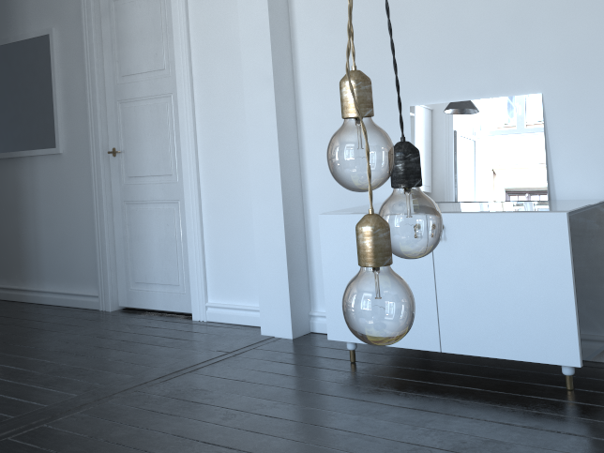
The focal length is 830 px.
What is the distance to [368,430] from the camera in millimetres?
3243

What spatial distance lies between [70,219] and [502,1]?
358 cm

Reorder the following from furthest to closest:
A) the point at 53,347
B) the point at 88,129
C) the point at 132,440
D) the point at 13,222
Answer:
the point at 13,222 > the point at 88,129 > the point at 53,347 > the point at 132,440

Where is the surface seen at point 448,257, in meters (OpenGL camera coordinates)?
(0.64, -0.13, -3.74)

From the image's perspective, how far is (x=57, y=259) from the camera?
20.5 ft

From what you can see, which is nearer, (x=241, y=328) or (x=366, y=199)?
(x=366, y=199)

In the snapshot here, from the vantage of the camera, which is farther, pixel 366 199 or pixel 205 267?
pixel 205 267

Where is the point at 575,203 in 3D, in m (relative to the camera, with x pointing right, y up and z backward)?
(1.80, 0.17, -5.66)

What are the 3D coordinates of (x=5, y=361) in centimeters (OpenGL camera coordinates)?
(-165, -75, -462)

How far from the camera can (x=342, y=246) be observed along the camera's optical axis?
4.06m

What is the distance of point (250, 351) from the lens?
4.55 m

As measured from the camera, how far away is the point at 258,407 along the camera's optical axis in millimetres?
3577

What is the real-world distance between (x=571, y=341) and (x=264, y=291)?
1.87 metres

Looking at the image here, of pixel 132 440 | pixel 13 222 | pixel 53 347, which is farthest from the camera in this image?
pixel 13 222

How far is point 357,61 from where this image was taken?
14.8ft

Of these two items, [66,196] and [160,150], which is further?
[66,196]

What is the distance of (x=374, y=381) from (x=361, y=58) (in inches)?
67.8

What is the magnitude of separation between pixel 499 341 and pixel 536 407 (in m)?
0.34

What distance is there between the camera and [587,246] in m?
9.29

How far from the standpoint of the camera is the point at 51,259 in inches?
248

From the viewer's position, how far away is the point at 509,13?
4.00m

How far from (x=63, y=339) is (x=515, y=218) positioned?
289 cm

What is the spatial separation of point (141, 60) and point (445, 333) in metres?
2.96
